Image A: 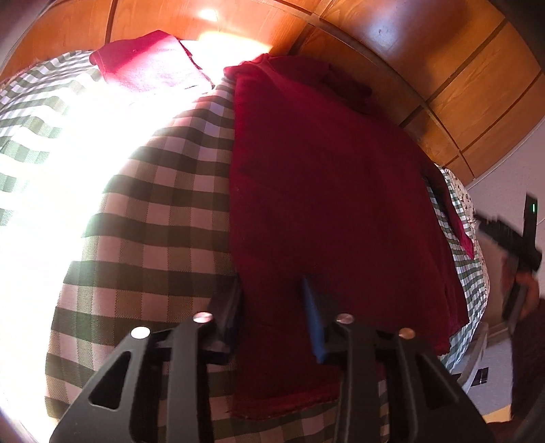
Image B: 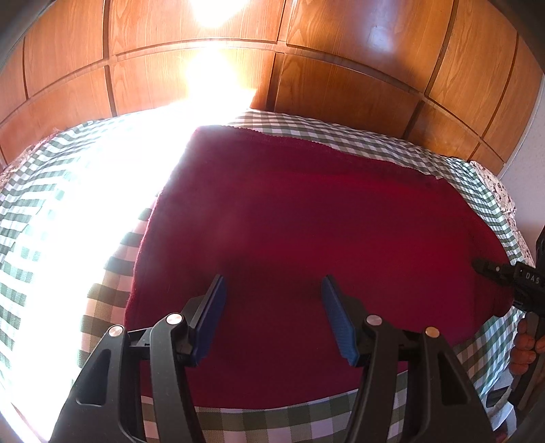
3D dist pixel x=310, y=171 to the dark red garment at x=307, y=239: 3 in
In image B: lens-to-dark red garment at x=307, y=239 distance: 7 in
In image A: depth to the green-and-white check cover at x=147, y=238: 4 in
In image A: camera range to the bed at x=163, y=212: 5 in
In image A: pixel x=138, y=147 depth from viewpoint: 5 in
